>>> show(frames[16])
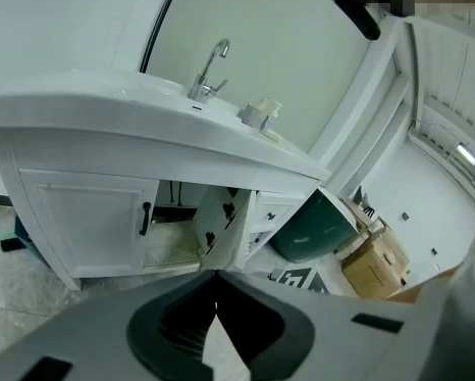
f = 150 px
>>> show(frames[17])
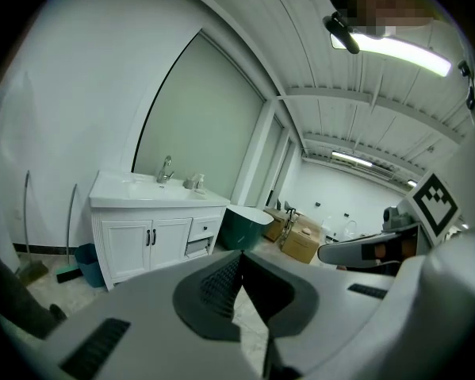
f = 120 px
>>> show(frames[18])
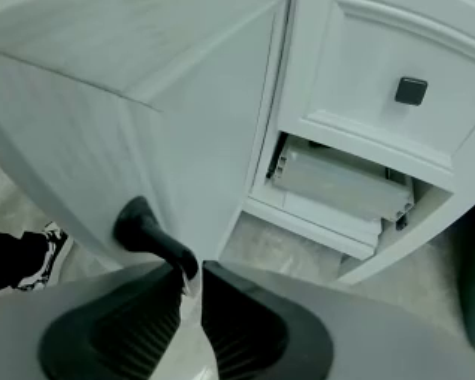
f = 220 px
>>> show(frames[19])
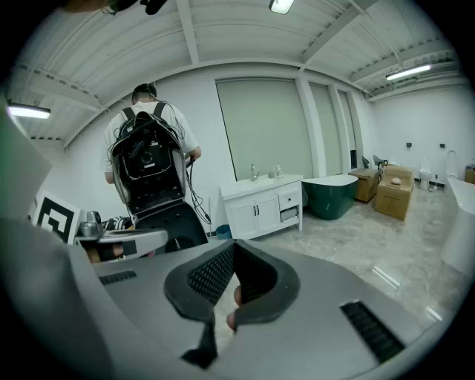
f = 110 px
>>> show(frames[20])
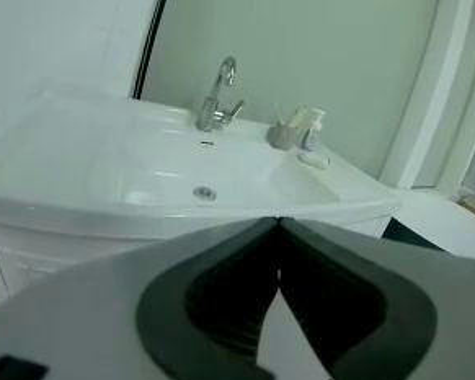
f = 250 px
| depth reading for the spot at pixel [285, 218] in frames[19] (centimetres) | 140.8 |
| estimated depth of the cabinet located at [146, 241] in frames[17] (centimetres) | 61.5 |
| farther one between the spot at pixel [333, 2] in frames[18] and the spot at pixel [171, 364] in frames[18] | spot at pixel [171, 364] in frames[18] |
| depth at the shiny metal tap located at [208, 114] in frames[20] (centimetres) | 76.8 |
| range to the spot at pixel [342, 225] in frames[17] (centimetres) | 343.6 |
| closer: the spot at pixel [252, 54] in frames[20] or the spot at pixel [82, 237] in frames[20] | spot at pixel [82, 237] in frames[20] |
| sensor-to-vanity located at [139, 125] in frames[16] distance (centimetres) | 18.8 |
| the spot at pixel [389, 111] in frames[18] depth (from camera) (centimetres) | 24.1 |
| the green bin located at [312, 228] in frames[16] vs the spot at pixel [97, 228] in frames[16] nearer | spot at pixel [97, 228] in frames[16] |
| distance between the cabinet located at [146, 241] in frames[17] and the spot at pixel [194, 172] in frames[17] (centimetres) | 98.0 |
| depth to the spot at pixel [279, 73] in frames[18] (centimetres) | 26.7 |
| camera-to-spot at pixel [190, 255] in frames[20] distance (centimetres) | 9.0 |
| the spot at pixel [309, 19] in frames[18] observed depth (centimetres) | 19.6 |
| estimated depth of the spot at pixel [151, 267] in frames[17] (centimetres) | 67.0 |
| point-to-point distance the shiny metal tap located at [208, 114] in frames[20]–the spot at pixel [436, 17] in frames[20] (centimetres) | 165.1 |
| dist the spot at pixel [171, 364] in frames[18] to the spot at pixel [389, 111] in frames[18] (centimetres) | 65.0 |
